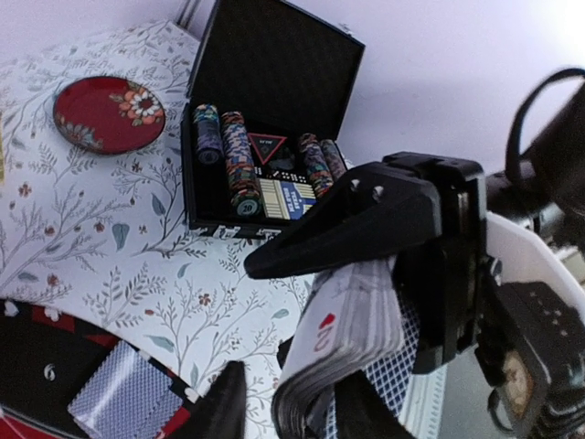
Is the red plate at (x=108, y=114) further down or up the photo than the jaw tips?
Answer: The red plate at (x=108, y=114) is further up in the photo.
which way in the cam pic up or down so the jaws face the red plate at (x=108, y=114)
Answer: The gripper should go up.
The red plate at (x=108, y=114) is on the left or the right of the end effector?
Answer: Left!
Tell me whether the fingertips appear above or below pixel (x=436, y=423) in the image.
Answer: The fingertips appear above pixel (x=436, y=423) in the image.
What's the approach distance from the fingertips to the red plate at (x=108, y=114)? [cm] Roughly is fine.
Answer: 32 centimeters from the fingertips.
